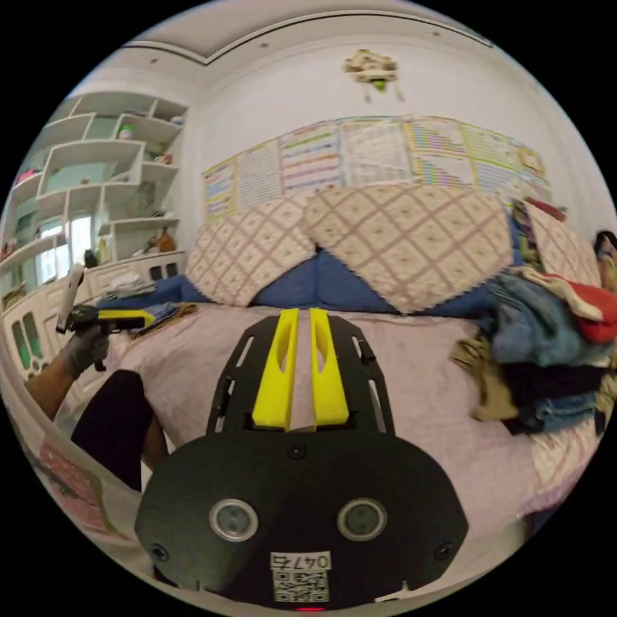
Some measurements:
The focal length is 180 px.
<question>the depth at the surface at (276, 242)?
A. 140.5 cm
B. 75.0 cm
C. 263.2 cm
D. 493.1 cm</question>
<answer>B</answer>
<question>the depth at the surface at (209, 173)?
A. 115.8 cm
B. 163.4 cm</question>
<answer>A</answer>
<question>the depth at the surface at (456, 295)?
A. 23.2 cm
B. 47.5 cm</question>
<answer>B</answer>
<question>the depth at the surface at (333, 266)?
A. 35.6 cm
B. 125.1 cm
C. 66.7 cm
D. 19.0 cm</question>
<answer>C</answer>
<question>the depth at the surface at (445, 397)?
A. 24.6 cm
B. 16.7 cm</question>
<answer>A</answer>
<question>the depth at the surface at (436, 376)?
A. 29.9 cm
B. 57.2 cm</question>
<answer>A</answer>
